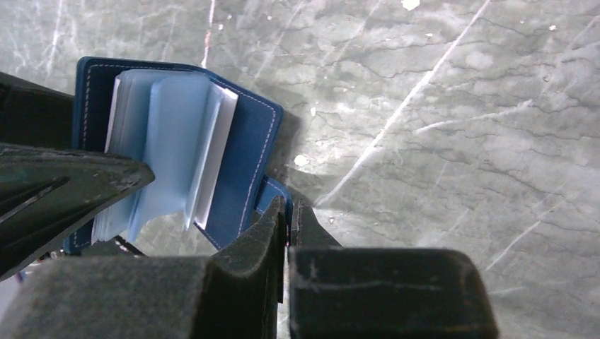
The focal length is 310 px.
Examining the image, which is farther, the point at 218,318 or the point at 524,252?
the point at 524,252

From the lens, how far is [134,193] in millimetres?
169

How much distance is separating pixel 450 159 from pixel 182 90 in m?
0.14

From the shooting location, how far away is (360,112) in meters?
0.16

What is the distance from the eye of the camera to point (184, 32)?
0.660 ft

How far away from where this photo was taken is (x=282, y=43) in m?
0.17

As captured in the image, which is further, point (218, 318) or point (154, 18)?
point (154, 18)

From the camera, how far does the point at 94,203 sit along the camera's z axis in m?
0.14

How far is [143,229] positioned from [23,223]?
13.3cm

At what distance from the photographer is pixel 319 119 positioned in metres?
0.17

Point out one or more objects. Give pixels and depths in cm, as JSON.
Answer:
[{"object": "card holder", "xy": [247, 134], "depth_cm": 17.4}]

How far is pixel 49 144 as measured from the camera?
0.545 ft

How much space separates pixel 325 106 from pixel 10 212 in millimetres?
145

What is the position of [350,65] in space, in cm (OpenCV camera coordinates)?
(2.3, -5.2, 15.4)

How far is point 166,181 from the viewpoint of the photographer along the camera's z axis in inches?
6.92

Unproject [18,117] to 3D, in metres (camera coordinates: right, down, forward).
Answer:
(-0.144, -0.025, 0.152)

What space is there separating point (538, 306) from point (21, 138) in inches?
10.30

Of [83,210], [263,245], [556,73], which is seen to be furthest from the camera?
[83,210]
